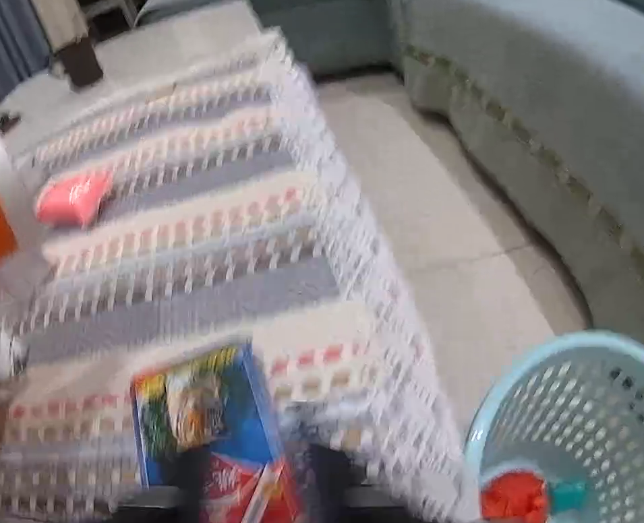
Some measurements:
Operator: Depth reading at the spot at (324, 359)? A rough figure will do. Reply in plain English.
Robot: 19 cm from the camera.
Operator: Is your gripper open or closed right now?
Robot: My gripper looks open, with a gap between its two dark fingers.
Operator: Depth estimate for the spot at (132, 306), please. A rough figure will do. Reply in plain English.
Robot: I'd say 22 cm.
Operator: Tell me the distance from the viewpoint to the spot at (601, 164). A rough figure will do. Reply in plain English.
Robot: The camera is 49 cm from the spot at (601, 164).
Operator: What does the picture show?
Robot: It shows a table with a striped, lace-edged cloth holding a colourful packet and a small pink item, beside a fabric-covered sofa and a light blue basket.
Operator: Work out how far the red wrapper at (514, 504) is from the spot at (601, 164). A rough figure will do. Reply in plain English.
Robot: They're about 47 cm apart.
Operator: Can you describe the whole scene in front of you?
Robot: I'm looking down at a long table covered with a striped cloth with a white lacy border, with a colourful blue, red and yellow packet near my gripper and a small pink packet farther away. To the right is a greyish-green covered sofa on a pale tiled floor. A light blue perforated basket with something red and something teal inside sits at the lower right.
